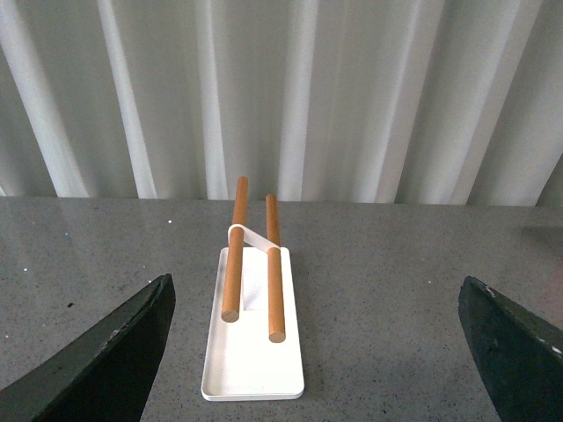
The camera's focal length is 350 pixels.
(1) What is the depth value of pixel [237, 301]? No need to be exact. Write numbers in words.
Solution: twenty-nine centimetres
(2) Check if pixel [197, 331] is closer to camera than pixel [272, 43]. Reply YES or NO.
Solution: YES
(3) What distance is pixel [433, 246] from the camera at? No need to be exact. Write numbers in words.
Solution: sixty-one centimetres
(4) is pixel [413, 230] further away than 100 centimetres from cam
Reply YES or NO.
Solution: NO
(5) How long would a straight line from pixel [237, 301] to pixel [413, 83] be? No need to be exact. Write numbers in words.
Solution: forty-nine centimetres
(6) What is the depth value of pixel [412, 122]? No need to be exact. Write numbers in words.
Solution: sixty-three centimetres
